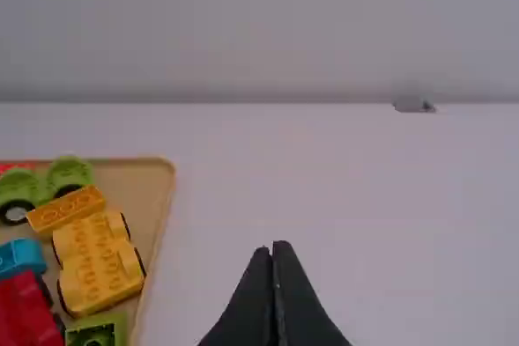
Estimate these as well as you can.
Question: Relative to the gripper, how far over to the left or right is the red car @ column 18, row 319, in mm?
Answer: 173 to the left

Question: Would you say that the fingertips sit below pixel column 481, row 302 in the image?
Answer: no

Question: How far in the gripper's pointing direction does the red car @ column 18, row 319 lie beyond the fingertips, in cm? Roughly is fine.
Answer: 8

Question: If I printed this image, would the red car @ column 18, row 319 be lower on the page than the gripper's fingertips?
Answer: yes

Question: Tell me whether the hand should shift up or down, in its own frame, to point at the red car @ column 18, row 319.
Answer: down

